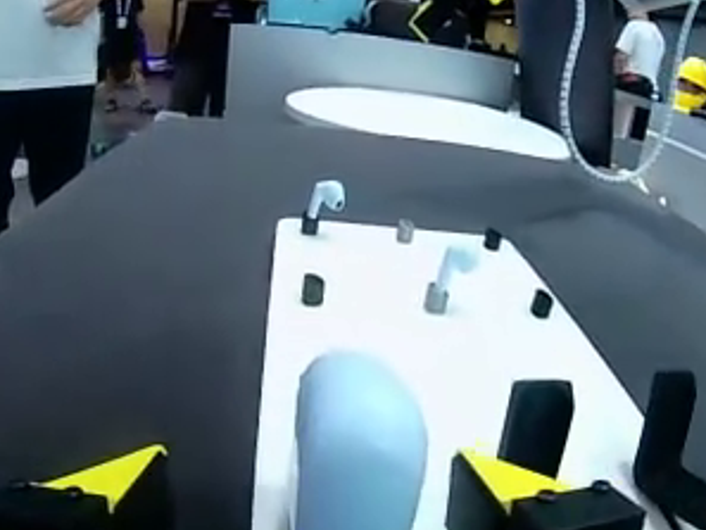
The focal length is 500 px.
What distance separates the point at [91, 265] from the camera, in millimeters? About 244 mm
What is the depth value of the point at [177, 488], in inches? About 5.1 in
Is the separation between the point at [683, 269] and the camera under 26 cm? No
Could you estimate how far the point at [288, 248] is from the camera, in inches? About 11.1 in
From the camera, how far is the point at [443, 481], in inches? About 5.6 in
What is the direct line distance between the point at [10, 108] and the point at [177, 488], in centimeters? About 101.6 cm
